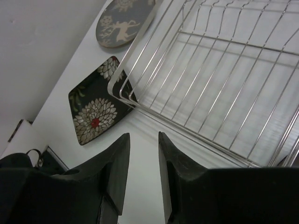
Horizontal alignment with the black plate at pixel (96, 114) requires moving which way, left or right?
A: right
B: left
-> B: left
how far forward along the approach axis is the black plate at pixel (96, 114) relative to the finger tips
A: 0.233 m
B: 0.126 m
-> A: 0.233 m
